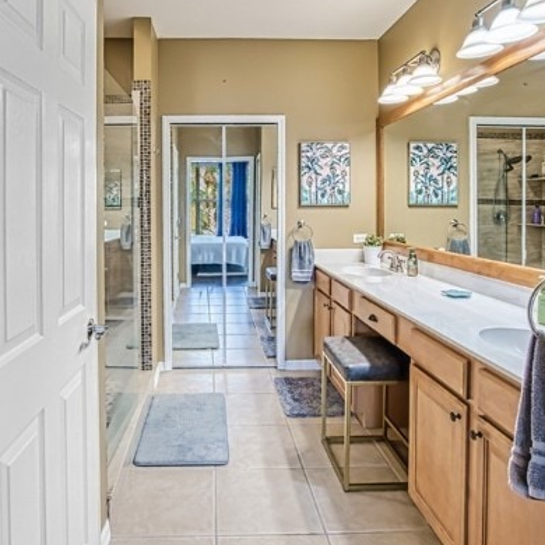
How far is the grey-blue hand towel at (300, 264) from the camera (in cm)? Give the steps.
Edge pixels: (302, 238), (301, 284)
Actual size ~ 36.6 cm
Size in pixels = sqrt((302 - 301)**2 + (284 - 238)**2) = 46 px
Focal length ~ 510 px
Depth = focal length * actual size / size in pixels = 510 * 36.6 / 46 = 405.8 cm
